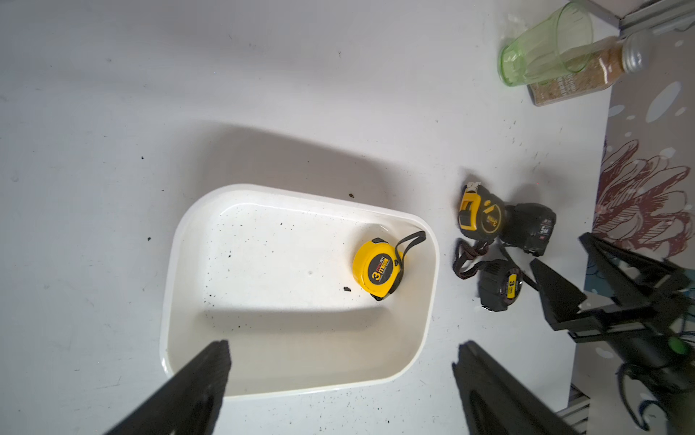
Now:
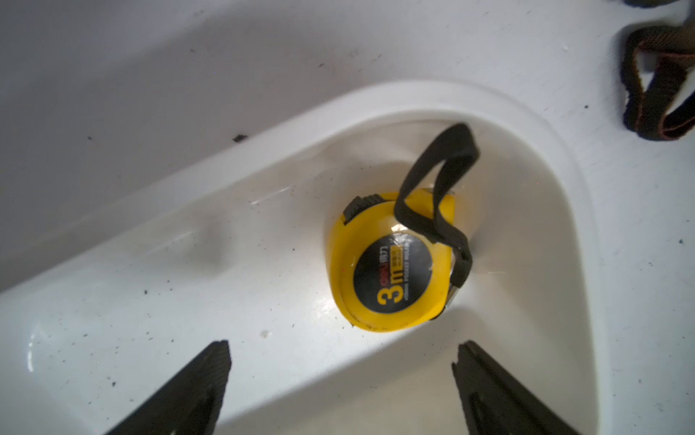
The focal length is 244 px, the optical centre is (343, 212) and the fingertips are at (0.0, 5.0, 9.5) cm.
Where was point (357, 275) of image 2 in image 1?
[371, 262]
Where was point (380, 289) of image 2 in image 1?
[374, 271]
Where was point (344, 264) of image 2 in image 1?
[368, 256]
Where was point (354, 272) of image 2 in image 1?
[370, 260]
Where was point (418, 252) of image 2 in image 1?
[390, 266]
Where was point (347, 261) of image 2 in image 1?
[369, 256]
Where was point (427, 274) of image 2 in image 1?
[389, 275]
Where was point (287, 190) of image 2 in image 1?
[355, 221]
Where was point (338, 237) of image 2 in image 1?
[368, 247]
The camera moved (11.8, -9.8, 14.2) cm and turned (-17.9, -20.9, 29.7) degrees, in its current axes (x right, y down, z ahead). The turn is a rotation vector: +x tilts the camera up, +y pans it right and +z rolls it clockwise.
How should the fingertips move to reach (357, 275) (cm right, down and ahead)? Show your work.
Match in image 1: (371, 262)
Lens distortion: small
Corrected for the turn = (371, 262) rotated by (17.9, 20.9, -29.7) degrees = (470, 141)
Parallax in y = 141 - 275 = -134 px
Pixels from centre = 141 - 212 = -71 px
Depth = (focal length * move down - pixels from centre * move ahead) / parallax = (244 * (-9.8) - (-71) * 14.2) / (-134) = (-2391.2 - (-1008.2)) / (-134) = -1383 / (-134) = 10.3 cm
Right of the camera ≈ 0.6 cm
Down from the camera ≈ 2.5 cm
Offset = (right, down, depth) - fingertips = (0.6, 2.5, 10.3) - (0.0, 5.0, 9.5) = (0.6, -2.5, 0.8) cm
Between the fingers? no
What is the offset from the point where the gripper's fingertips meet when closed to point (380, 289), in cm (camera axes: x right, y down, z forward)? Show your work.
Match in image 1: (374, 271)
Lens distortion: small
Corrected for the turn = (374, 271) rotated by (17.9, 20.9, -29.7) degrees = (478, 148)
Parallax in y = 148 - 289 = -141 px
Pixels from centre = 148 - 212 = -64 px
Depth = (focal length * move down - pixels from centre * move ahead) / parallax = (244 * (-9.8) - (-64) * 14.2) / (-141) = (-2391.2 - (-908.8)) / (-141) = -1482.4 / (-141) = 10.5 cm
Right of the camera ≈ 1.6 cm
Down from the camera ≈ 3.1 cm
Offset = (right, down, depth) - fingertips = (1.6, 3.1, 10.5) - (0.0, 5.0, 9.5) = (1.6, -1.9, 1.0) cm
Between the fingers? no
